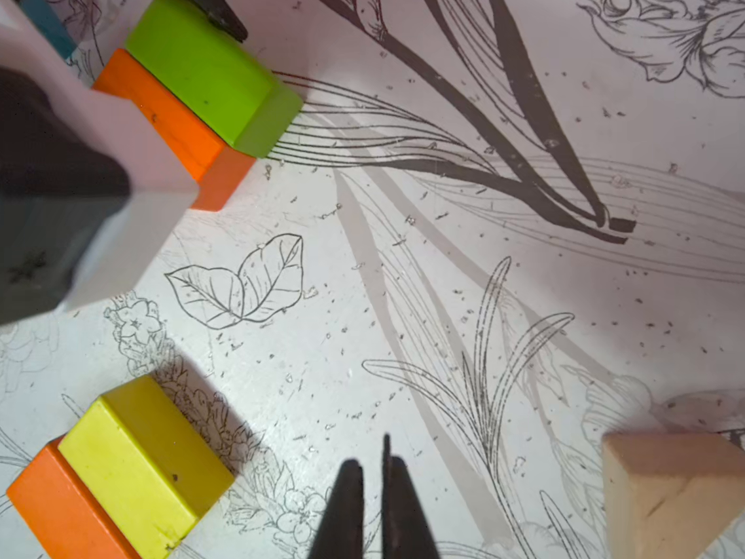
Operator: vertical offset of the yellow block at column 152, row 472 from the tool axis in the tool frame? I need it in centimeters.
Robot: Down by 6.4 centimeters
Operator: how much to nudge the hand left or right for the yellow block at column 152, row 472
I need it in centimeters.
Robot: Left by 8.4 centimeters
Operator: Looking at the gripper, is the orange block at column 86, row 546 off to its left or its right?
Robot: Left
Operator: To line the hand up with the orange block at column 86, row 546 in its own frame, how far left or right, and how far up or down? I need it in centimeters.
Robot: Left by 11.2 centimeters; down by 9.2 centimeters
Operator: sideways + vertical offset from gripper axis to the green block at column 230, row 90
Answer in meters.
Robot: Left by 0.053 meters; up by 0.059 meters
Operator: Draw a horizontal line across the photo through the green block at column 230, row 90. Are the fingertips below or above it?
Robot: Below
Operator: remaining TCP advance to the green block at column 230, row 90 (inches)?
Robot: About 4.2 inches
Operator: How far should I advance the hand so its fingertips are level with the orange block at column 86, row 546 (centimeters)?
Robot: About 4.1 centimeters
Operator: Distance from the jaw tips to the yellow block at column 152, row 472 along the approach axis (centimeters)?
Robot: About 5.0 centimeters
